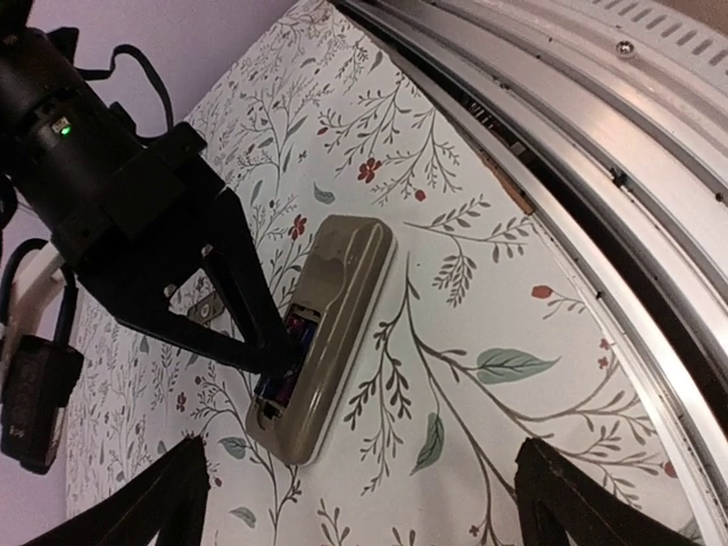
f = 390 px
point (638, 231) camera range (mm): 126
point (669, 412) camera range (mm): 97
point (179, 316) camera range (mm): 132
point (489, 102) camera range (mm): 201
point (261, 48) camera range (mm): 514
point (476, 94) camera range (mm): 211
